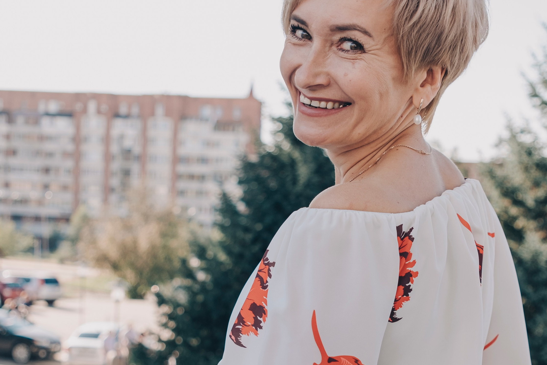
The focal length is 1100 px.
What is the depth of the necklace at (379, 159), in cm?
119.0
